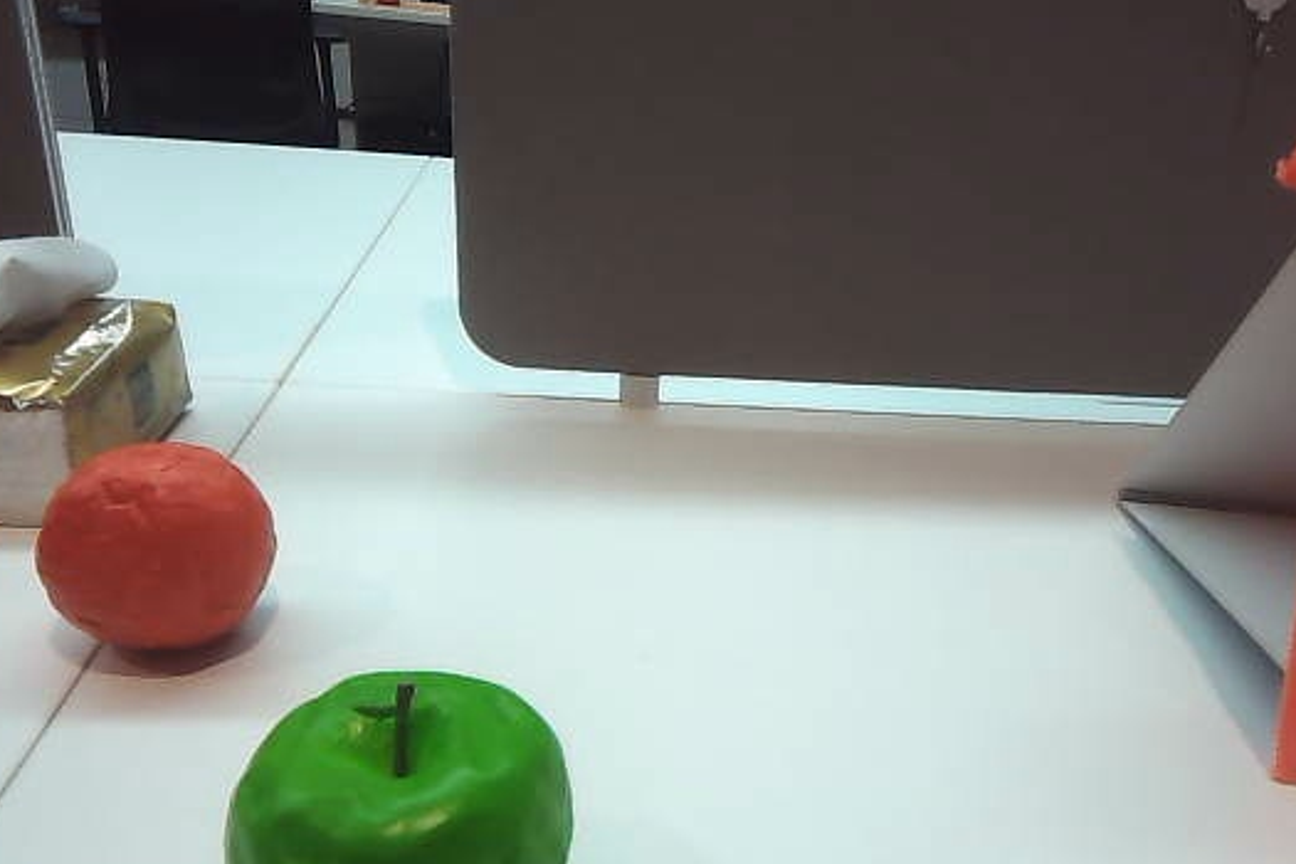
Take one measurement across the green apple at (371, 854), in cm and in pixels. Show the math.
True size ≈ 7.6 cm
Edge pixels: (225, 854), (569, 854)
Size in the image = 569 - 225 = 344 px
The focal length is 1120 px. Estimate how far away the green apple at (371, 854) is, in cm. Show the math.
Depth = focal length * true size / size in the image = 1120 * 7.6 / 344 = 24.7 cm
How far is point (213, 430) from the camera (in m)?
0.569
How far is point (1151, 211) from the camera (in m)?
0.630
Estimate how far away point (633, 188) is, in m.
0.594
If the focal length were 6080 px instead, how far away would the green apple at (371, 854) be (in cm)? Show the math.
Depth = focal length * true size / size in the image = 6080 * 7.6 / 344 = 134.3 cm
